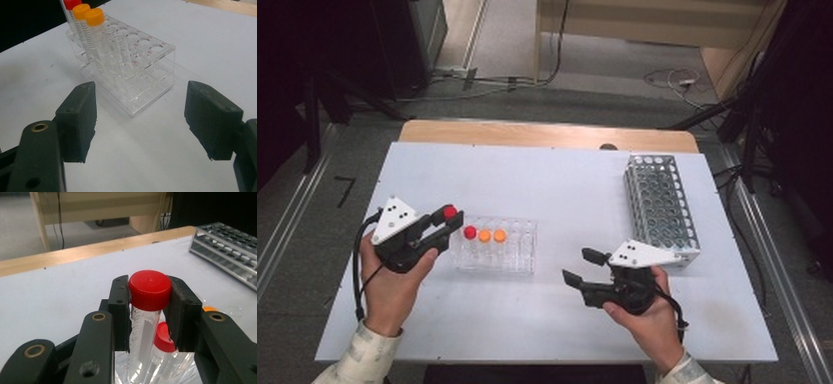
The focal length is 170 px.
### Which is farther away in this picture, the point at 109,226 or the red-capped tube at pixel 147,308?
the point at 109,226

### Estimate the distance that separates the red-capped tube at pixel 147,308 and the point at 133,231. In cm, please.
229.8 centimeters

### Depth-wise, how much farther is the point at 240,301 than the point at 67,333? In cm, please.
9.0 centimeters

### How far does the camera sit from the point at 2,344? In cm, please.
23.8 centimeters

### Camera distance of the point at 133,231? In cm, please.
227.0 centimeters

